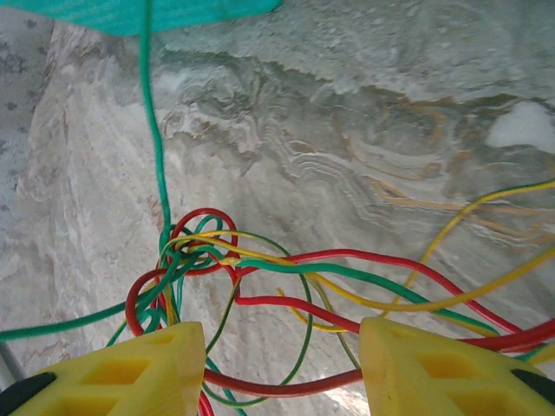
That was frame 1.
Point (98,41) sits 344 mm from the camera.
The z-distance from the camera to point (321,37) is 177 mm.
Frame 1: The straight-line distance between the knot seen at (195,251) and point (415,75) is 132 mm.
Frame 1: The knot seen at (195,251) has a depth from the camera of 174 mm.
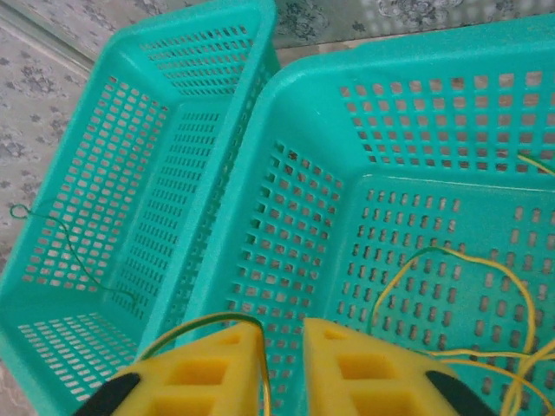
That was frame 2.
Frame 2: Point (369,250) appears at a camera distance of 258 mm.
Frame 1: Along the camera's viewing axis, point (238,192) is 199 mm out.
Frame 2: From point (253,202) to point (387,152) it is 106 mm.
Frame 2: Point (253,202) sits 213 mm from the camera.
